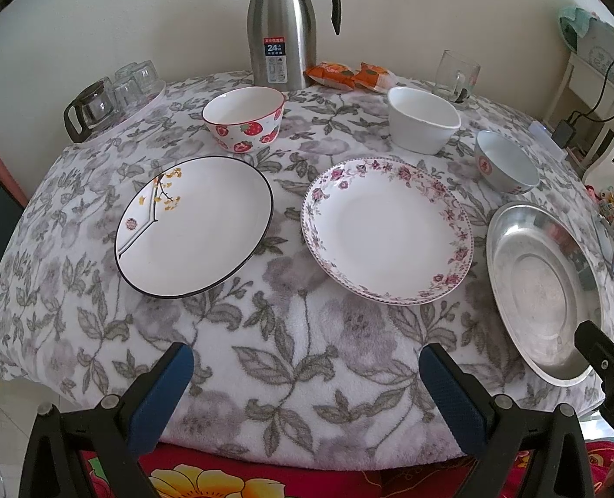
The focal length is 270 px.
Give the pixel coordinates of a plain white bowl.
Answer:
[423, 120]

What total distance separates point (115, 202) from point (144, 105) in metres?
0.30

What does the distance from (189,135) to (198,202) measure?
0.17m

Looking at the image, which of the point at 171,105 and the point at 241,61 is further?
the point at 241,61

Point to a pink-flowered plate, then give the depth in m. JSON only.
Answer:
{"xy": [386, 229], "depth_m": 0.273}

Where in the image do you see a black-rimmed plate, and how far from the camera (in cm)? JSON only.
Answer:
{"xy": [195, 226], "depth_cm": 28.2}

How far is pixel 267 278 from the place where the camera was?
249mm

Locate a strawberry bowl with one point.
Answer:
(243,120)

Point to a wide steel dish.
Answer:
(543, 289)

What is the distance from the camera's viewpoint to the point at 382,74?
418 mm

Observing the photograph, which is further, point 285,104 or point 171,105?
point 171,105

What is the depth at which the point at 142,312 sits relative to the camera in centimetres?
23.0

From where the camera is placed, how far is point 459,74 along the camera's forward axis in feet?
1.17

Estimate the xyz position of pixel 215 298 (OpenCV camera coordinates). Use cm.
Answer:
(-8.6, 4.6, 23.9)

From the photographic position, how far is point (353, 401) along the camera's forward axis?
190mm

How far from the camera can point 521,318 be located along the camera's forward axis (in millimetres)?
218

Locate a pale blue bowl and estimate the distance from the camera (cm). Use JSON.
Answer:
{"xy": [506, 161], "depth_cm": 31.7}

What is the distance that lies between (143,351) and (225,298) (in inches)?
4.00

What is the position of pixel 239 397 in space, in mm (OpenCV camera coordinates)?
(-56, 123, 192)

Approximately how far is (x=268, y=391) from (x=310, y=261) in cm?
12.7

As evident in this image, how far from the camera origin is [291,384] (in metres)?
0.20

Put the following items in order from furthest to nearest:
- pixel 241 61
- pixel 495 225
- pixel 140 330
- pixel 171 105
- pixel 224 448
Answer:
pixel 241 61 > pixel 171 105 > pixel 495 225 > pixel 140 330 > pixel 224 448

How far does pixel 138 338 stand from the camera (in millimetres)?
216
